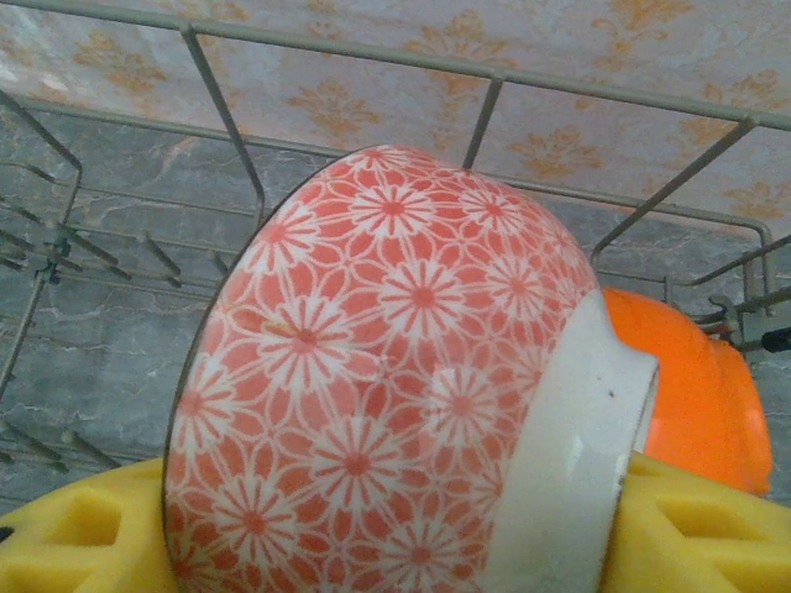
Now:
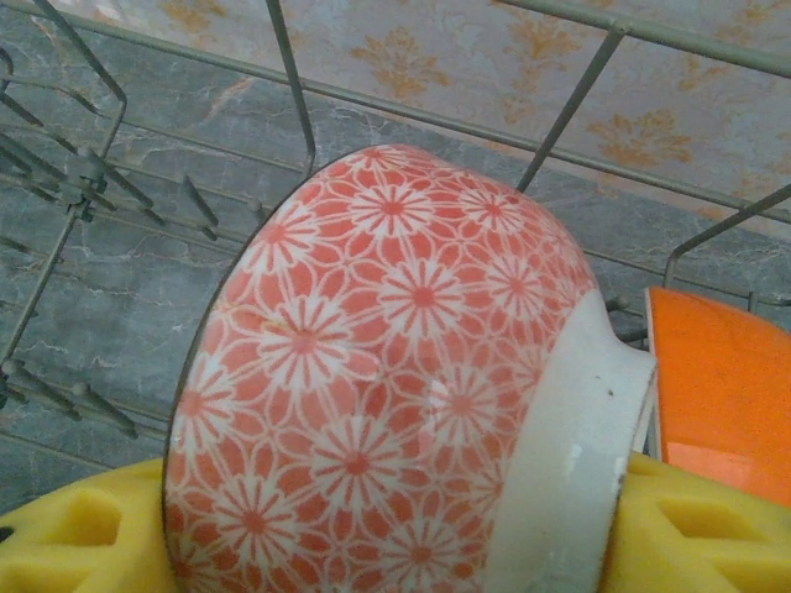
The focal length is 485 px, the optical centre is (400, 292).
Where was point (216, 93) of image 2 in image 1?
[167, 149]
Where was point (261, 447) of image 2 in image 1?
moved
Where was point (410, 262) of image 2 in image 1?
moved
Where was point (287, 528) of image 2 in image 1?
moved
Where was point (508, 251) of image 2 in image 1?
moved
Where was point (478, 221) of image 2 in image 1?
moved
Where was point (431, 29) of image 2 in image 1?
[357, 76]
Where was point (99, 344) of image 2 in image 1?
[77, 398]
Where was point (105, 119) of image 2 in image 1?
[62, 186]
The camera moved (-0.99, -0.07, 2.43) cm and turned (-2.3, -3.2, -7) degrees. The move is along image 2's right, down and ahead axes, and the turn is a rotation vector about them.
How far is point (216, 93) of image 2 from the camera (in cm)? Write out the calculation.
In image 1: (167, 149)
Lens distortion: small
With the camera's turn undone = (167, 149) rotated by (2.3, 3.2, 7) degrees = (216, 106)
Disparity in y = 106 − 93 = 13 px
Pixels from centre = 106 − 292 = -186 px
Depth = (focal length × move down − pixels from centre × move ahead) ÷ disparity = (485 × (-0.07) − (-186) × 2.43) ÷ 13 = (-33.95 − (-451.98)) ÷ 13 = 418.03 ÷ 13 = 32.2 cm
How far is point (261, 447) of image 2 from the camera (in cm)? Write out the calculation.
In image 1: it moved, so can't triangulate
Estimated depth ≈ 6.7 cm
